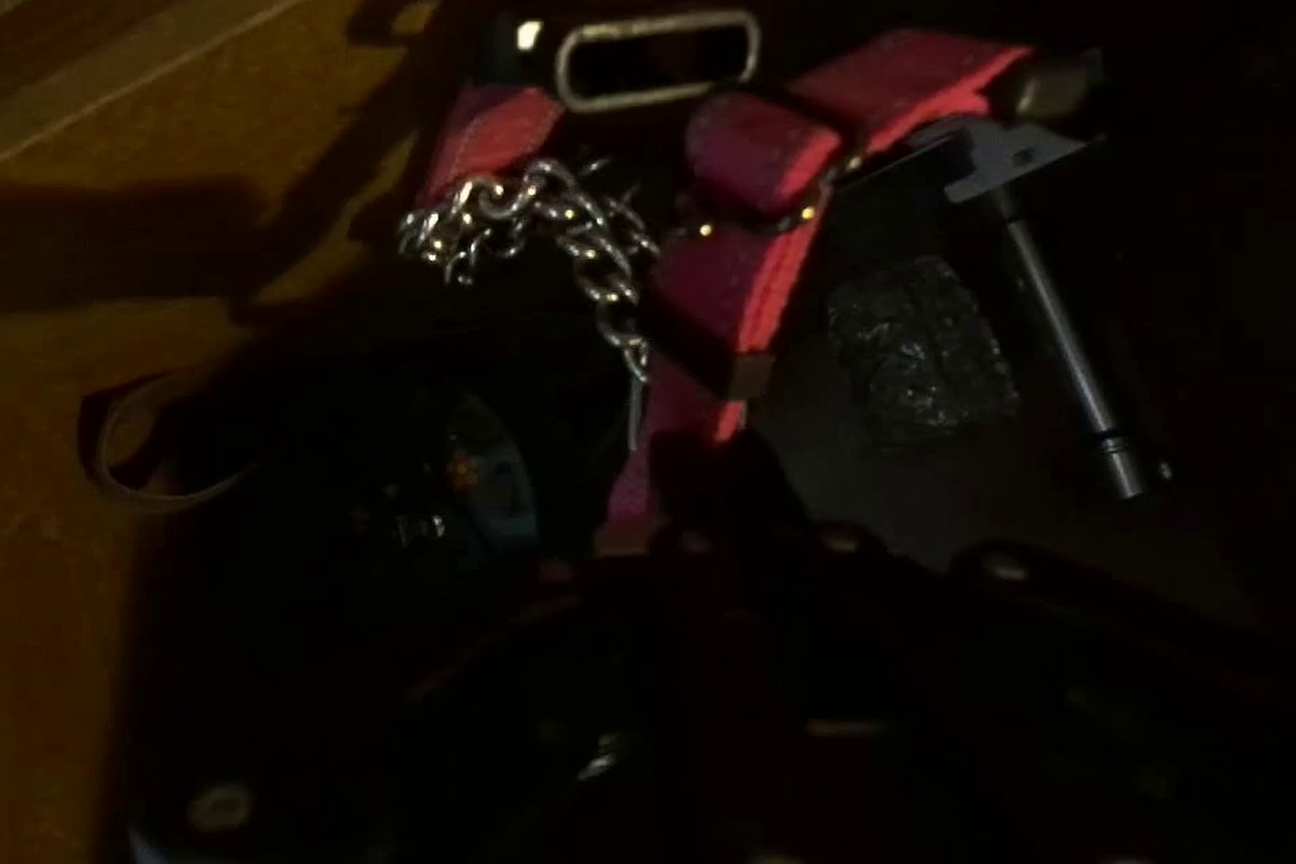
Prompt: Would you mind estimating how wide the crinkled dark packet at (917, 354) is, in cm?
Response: 6.1 cm

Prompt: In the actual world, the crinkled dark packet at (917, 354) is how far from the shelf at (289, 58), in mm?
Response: 337 mm

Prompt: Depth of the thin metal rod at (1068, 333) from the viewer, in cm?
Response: 40.7 cm

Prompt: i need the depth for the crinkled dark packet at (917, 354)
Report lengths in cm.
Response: 44.0 cm

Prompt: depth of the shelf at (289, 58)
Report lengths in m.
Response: 0.185 m

